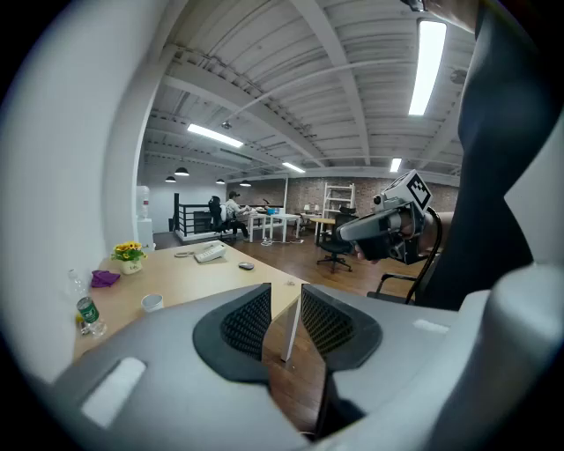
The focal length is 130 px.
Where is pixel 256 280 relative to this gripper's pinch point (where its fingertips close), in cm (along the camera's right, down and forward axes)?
(-15.7, 25.7, 56.5)

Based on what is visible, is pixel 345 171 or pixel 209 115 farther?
pixel 345 171

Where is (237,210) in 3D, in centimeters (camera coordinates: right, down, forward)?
(-122.1, -31.9, 339.9)

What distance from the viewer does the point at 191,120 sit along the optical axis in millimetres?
2186

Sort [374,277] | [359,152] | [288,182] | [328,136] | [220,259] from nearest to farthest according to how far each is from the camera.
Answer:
[220,259]
[374,277]
[328,136]
[359,152]
[288,182]

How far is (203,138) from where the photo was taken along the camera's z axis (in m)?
2.82

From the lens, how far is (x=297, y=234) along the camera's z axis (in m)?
4.54

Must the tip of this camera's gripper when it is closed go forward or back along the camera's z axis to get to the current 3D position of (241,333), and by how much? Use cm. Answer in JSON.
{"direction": "back", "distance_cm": 4.4}

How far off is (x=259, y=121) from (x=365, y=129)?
2016 millimetres

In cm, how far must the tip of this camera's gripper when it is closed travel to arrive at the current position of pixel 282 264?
253.4

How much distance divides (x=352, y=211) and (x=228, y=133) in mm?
3703

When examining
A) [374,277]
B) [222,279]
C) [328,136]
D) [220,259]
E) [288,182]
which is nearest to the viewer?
[222,279]

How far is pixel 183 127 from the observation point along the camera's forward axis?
91.28 inches

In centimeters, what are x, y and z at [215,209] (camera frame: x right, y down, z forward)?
(-158.5, -32.2, 288.6)

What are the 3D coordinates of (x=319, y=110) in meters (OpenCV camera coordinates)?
(0.683, -2.158, 2.055)

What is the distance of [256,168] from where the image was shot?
5671 mm

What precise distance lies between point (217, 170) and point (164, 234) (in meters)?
3.60

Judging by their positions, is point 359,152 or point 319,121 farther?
point 359,152

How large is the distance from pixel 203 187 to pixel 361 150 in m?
6.28

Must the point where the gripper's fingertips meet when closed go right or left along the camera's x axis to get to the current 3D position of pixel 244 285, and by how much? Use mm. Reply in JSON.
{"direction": "left", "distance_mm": 205}

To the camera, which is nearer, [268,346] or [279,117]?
[268,346]

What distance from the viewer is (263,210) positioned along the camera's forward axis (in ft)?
13.49

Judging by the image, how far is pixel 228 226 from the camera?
10.361 feet

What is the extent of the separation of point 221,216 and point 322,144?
3420mm

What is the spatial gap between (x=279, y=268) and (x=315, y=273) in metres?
0.64

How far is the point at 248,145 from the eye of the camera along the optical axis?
3.91 m

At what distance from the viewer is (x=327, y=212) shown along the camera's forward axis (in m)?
4.95
